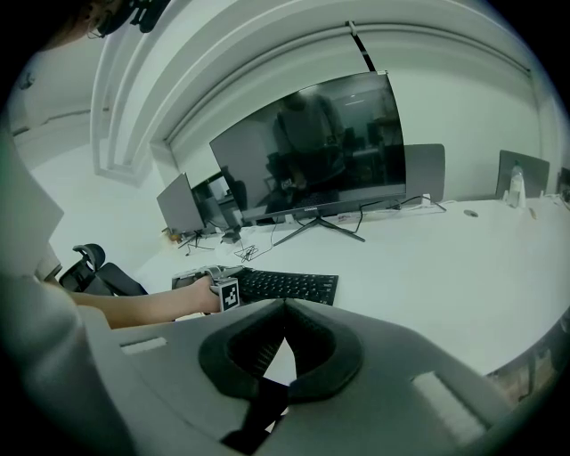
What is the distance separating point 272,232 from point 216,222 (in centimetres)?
47.2

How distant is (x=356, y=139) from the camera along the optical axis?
314 millimetres

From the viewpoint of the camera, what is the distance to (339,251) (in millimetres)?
403

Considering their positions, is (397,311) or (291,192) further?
(291,192)

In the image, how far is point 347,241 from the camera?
0.43 m

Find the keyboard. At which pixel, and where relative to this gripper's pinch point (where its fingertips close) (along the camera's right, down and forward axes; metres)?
(289, 286), offset (0.017, 0.080, 0.194)

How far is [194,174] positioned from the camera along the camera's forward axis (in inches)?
44.26

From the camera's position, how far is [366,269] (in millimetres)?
310

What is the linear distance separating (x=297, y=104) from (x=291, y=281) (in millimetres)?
491

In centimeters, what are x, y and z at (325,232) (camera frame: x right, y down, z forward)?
(15.9, 1.0, 52.5)

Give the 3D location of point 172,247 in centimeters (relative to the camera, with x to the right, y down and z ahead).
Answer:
(-109.1, 16.9, 106.6)

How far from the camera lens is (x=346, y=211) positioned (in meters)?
0.59

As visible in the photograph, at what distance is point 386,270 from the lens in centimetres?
28.2

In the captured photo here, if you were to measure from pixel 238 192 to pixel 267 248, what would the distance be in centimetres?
27.1

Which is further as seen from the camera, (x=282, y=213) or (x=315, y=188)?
(x=282, y=213)

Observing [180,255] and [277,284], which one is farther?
[180,255]

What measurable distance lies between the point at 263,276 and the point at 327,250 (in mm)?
219

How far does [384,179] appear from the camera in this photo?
344 mm
